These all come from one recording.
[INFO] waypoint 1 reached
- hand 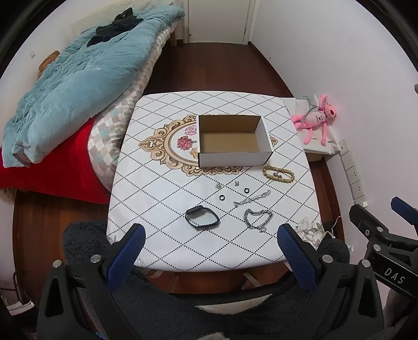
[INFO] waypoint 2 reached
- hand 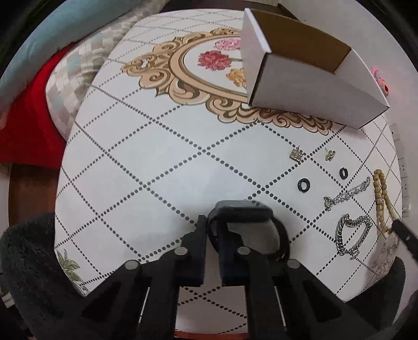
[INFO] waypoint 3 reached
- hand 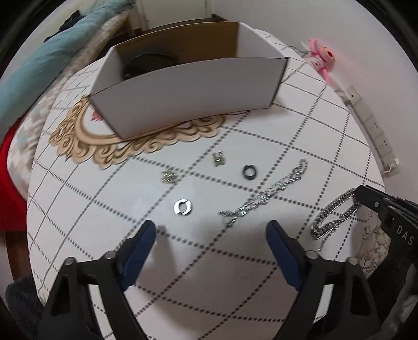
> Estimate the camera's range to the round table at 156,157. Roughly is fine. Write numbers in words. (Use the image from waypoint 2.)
Fourteen centimetres.
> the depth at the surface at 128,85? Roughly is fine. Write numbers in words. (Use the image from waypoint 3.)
Ten centimetres.
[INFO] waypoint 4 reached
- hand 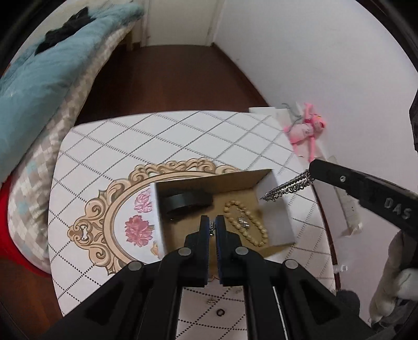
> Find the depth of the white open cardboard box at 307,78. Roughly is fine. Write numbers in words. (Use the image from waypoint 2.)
Ten centimetres.
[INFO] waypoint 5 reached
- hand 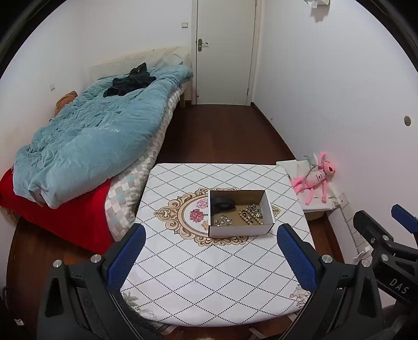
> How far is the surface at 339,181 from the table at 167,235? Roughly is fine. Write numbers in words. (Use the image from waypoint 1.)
One hundred centimetres.
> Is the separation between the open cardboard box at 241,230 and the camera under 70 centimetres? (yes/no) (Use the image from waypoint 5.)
Yes.
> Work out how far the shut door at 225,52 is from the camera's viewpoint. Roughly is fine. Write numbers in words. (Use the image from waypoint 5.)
One hundred seventy-three centimetres.
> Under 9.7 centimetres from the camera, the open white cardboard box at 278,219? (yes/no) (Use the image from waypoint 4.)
No.
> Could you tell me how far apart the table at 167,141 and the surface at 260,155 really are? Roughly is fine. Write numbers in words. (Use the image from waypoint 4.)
Twenty centimetres.
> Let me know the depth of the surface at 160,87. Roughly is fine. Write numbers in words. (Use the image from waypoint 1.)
One hundred twenty-one centimetres.
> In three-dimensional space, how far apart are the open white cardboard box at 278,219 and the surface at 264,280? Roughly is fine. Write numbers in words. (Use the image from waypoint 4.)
Nineteen centimetres.
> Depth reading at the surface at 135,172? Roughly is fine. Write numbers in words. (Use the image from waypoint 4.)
Twenty-six centimetres.
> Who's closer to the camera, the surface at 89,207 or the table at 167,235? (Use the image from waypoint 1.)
The table at 167,235.
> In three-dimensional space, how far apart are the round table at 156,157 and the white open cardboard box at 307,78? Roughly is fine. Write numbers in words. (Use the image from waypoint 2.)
Sixteen centimetres.
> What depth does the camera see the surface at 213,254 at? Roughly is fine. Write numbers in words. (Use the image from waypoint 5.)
Forty-one centimetres.
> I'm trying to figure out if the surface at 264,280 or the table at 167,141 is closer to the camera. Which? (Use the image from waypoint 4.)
The surface at 264,280.
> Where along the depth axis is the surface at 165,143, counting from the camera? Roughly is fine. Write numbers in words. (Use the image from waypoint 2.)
Fifteen centimetres.
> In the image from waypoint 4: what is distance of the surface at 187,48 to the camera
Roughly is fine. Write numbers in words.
One hundred fifty-one centimetres.
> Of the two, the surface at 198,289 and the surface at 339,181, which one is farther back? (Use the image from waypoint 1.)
The surface at 339,181.
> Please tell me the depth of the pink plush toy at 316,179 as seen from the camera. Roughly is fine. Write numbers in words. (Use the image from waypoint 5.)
Eighty-eight centimetres.
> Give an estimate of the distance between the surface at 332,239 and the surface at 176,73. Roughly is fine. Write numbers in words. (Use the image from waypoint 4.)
One hundred seventy-two centimetres.
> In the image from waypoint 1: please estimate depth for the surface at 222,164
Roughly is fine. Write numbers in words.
Forty-one centimetres.
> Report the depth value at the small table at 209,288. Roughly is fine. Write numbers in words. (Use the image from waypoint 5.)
Thirty-four centimetres.
